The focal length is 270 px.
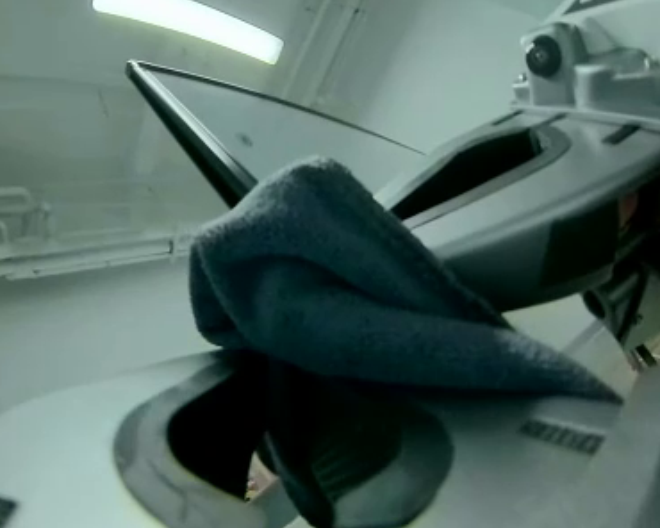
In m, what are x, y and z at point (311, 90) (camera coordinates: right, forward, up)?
(-0.136, 2.331, 1.732)

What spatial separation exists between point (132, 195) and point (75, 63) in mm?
1283

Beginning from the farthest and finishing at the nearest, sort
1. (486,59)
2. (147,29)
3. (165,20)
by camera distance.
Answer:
(486,59) > (147,29) > (165,20)

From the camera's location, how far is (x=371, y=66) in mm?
2291

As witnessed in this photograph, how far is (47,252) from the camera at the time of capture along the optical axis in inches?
44.75

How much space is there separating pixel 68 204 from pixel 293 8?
269.1 centimetres

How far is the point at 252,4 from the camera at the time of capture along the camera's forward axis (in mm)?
1493

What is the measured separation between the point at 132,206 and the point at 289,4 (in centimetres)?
240.5

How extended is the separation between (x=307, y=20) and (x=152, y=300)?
2868 millimetres

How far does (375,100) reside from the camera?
2413 millimetres

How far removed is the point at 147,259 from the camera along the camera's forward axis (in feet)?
5.84

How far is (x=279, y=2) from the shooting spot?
1.62 metres

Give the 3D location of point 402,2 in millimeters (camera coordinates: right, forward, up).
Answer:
(840, 1878, 2462)

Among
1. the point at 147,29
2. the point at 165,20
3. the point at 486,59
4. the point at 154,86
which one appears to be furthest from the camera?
the point at 486,59

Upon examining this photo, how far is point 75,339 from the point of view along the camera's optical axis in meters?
1.30

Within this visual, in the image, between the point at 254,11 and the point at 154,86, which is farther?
the point at 254,11

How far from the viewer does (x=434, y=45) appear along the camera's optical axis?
1947mm

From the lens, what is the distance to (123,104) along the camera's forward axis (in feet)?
4.67

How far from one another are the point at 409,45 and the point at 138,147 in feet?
8.86

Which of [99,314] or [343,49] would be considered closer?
[99,314]

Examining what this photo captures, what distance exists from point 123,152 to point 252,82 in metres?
1.36

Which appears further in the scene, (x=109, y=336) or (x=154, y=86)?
(x=109, y=336)

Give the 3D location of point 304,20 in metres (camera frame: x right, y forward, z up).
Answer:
(-0.149, 1.890, 2.270)
